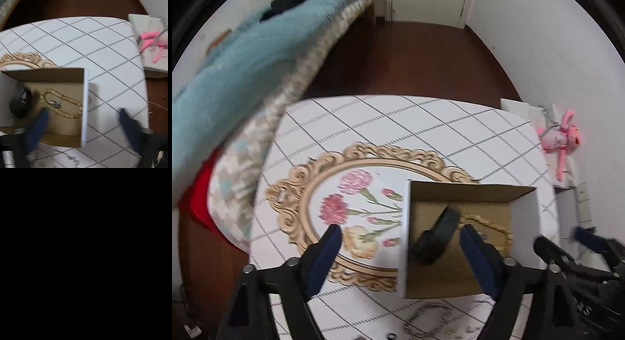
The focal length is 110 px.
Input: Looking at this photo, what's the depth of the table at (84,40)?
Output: Somewhere near 257 mm.
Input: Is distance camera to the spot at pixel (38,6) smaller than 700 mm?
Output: no
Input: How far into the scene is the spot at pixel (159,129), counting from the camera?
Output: That's 579 mm.
